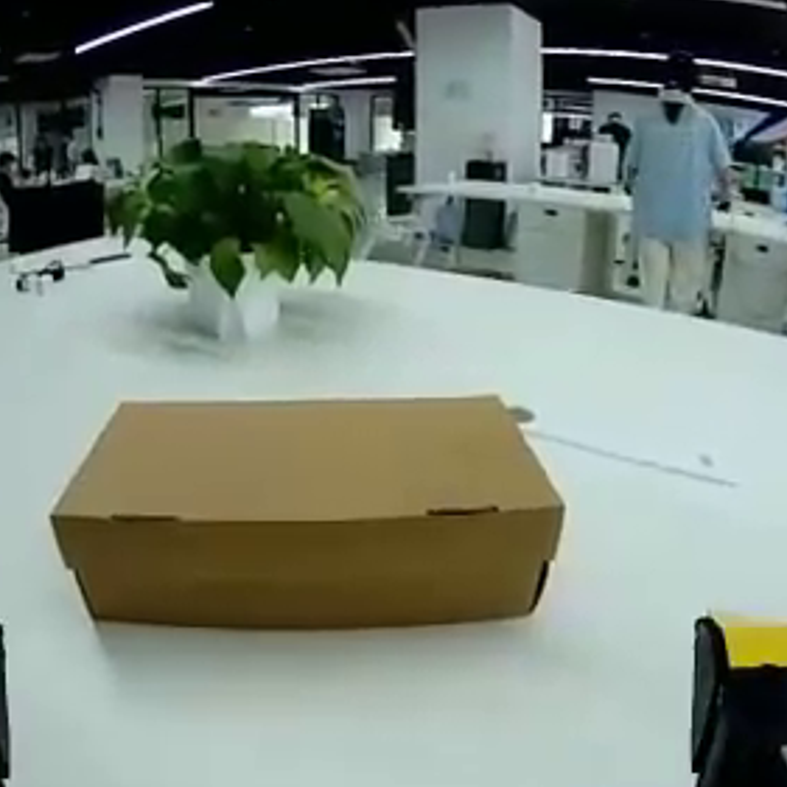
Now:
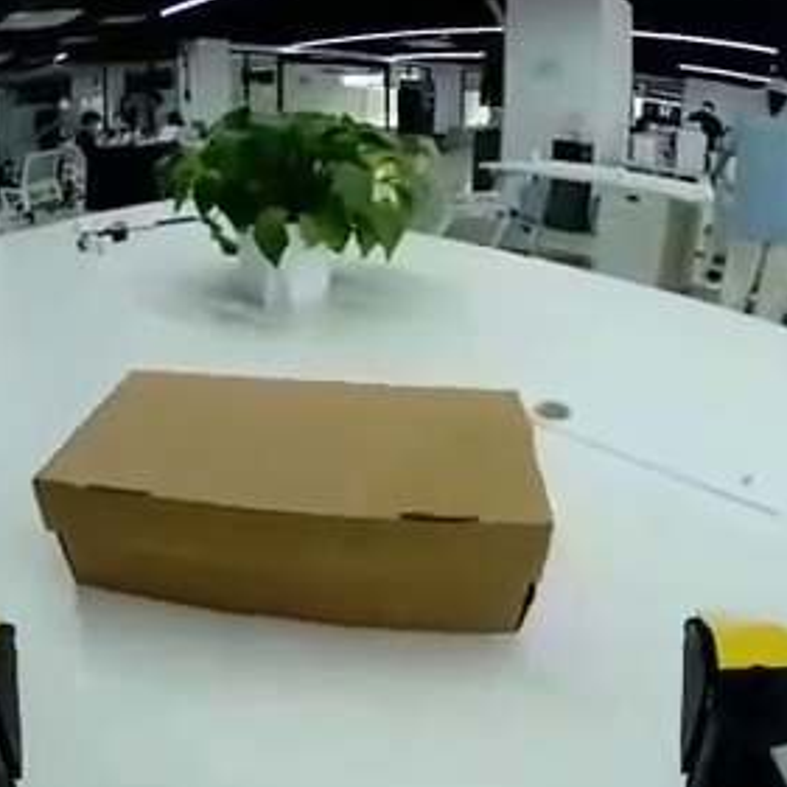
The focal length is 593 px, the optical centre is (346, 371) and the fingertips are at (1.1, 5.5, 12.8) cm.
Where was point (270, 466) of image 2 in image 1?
[288, 481]
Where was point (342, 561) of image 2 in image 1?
[359, 565]
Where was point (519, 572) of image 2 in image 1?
[533, 555]
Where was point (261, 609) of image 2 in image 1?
[275, 623]
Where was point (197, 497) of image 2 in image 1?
[222, 516]
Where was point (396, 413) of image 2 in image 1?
[392, 422]
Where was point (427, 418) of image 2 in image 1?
[422, 425]
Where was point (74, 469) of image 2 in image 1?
[89, 502]
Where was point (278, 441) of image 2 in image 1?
[289, 457]
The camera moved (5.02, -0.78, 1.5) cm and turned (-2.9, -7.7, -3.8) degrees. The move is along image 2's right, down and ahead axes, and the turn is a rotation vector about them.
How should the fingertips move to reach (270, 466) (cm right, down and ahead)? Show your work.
In image 1: (288, 481)
Lens distortion: small
Corrected for the turn = (288, 481) rotated by (2.9, 7.7, 3.8) degrees = (362, 448)
Disparity in x = 362 − 270 = 92 px
Pixels from centre = 362 − 346 = 16 px
Depth = (focal length × move right − pixels from centre × move ahead) ÷ disparity = (593 × 5.02 − 16 × 1.5) ÷ 92 = (2976.86 − 24) ÷ 92 = 2952.86 ÷ 92 = 32.1 cm
Right of the camera = (x − centre x) × depth ÷ focal length = (270 − 346) × 32.1 ÷ 593 = -4.1 cm
Down from the camera = (y − centre y) × depth ÷ focal length = (466 − 371) × 32.1 ÷ 593 = 5.1 cm
Offset = (right, down, depth) − fingertips = (-4.1, 5.1, 32.1) − (1.1, 5.5, 12.8) = (-5.2, -0.4, 19.3) cm
Between the fingers? no
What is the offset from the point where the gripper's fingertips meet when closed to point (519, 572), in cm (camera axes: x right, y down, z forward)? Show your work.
In image 1: (533, 555)
Lens distortion: large, but it has little effect on this depth
Corrected for the turn = (533, 555) rotated by (2.9, 7.7, 3.8) degrees = (609, 546)
Disparity in x = 609 − 519 = 90 px
Pixels from centre = 609 − 346 = 263 px
Depth = (focal length × move right − pixels from centre × move ahead) ÷ disparity = (593 × 5.02 − 263 × 1.5) ÷ 90 = (2976.86 − 394.5) ÷ 90 = 2582.36 ÷ 90 = 28.7 cm
Right of the camera ≈ 9.0 cm
Down from the camera ≈ 10.5 cm
Offset = (right, down, depth) − fingertips = (9.0, 10.5, 28.7) − (1.1, 5.5, 12.8) = (7.9, 5.0, 15.9) cm
Between the fingers? no
